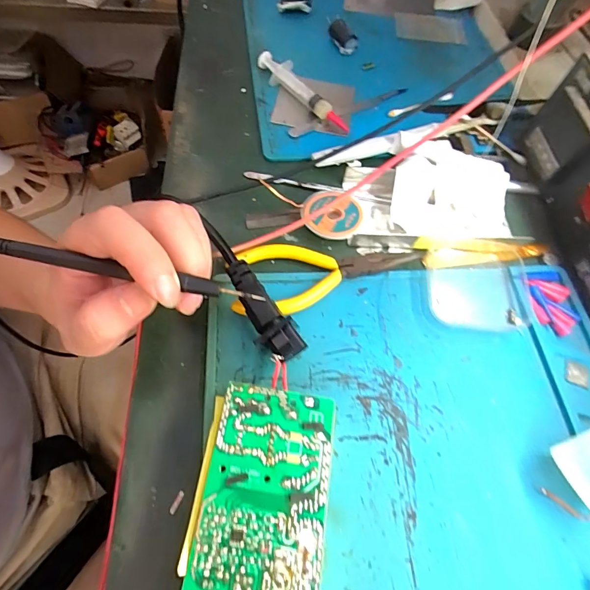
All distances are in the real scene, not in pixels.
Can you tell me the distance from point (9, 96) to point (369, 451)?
1.413m

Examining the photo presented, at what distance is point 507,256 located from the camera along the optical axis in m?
0.280

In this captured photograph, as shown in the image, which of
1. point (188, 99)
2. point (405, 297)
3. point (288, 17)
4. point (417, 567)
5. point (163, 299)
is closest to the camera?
point (163, 299)

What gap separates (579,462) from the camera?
20.3 centimetres

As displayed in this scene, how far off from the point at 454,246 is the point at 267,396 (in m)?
0.170

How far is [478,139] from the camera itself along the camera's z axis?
329 millimetres

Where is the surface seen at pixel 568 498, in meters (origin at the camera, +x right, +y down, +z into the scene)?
(0.145, 0.107, 0.213)

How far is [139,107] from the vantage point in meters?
1.189

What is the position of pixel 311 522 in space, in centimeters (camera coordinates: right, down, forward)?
(0.7, 10.2, 17.8)

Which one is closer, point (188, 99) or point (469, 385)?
point (469, 385)

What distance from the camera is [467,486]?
0.695 ft

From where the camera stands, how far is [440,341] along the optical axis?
0.246 m

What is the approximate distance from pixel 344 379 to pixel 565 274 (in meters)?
0.176

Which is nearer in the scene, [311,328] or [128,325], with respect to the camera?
[128,325]

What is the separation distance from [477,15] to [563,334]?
1.146 feet

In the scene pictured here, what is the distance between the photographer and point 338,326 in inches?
9.66

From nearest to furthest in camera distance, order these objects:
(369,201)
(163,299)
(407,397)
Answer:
(163,299) → (407,397) → (369,201)

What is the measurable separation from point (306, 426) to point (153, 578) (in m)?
0.098

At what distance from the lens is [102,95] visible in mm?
1262

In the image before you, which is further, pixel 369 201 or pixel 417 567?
pixel 369 201

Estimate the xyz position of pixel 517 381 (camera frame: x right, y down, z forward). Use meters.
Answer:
(0.135, 0.052, 0.241)

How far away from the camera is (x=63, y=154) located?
110.7 centimetres

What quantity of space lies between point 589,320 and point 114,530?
0.302 m
